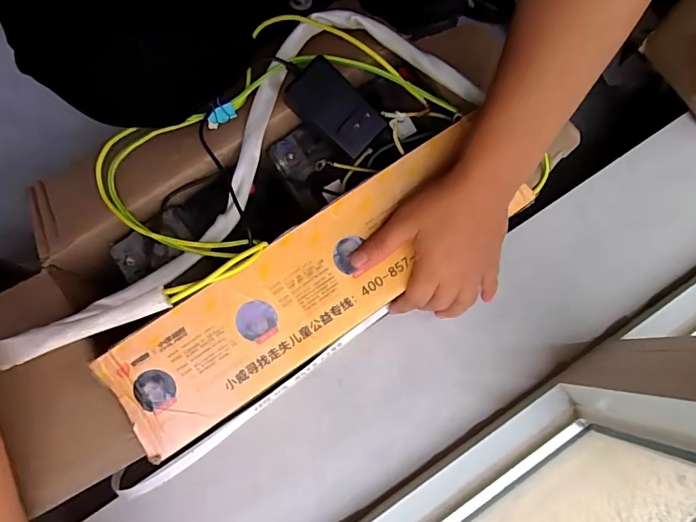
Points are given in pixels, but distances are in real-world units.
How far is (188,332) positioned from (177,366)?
28 mm

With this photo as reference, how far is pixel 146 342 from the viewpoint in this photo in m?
0.346

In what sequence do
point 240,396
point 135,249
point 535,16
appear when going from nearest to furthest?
point 535,16, point 240,396, point 135,249

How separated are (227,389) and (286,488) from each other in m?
0.128

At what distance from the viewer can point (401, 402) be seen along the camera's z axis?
0.425 metres

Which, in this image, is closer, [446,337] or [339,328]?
[339,328]

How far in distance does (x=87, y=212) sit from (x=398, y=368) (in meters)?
0.331

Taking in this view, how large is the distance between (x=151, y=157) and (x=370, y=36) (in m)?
0.230

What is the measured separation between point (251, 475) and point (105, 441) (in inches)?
5.40

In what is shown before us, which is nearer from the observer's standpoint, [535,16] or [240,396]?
[535,16]

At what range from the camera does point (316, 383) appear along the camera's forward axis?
0.435 m

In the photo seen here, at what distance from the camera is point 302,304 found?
36.6 centimetres

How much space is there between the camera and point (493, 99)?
323 millimetres

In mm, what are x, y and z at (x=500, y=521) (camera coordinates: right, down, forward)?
(149, 255, 435)

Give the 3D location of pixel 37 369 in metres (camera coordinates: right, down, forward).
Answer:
(-0.233, 0.081, 0.334)

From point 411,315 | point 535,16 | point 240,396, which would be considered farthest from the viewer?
point 411,315

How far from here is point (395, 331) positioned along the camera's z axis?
0.443 m

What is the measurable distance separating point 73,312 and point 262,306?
0.165m

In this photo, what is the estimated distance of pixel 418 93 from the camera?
0.407 meters

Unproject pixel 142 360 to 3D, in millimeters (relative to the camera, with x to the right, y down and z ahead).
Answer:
(-160, 77, 345)

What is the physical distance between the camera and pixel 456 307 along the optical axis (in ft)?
1.321

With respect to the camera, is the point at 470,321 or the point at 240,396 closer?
the point at 240,396

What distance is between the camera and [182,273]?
1.283 ft
